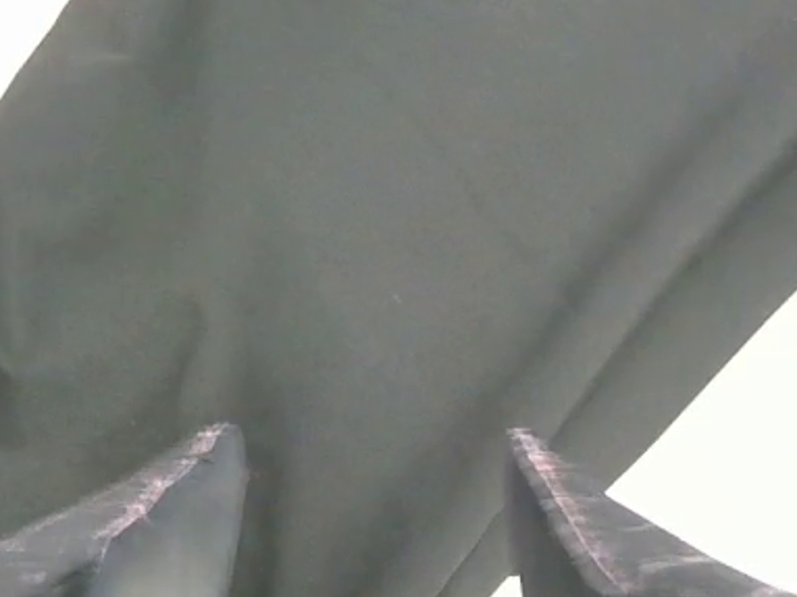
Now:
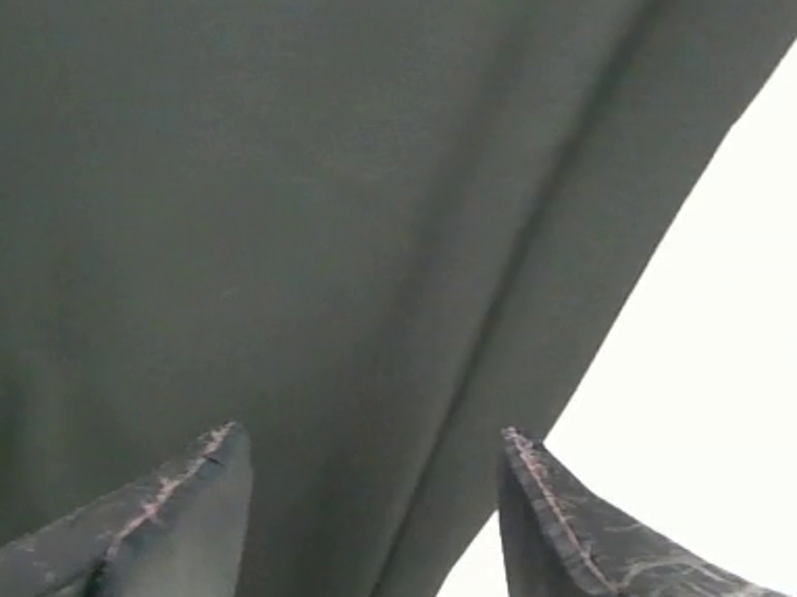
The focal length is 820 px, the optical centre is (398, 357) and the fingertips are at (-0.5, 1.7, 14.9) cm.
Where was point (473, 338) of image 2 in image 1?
[580, 391]
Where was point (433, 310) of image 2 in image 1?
[554, 361]
